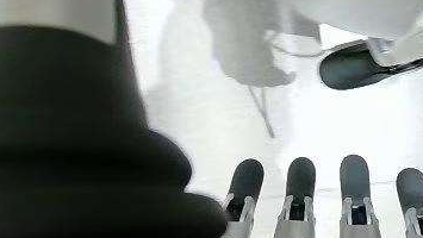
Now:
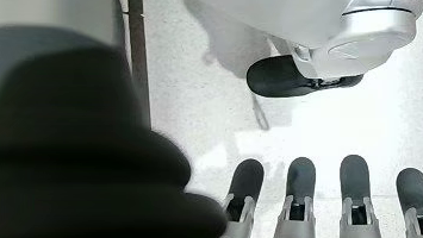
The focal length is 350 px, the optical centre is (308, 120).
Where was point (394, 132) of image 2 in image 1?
[390, 118]
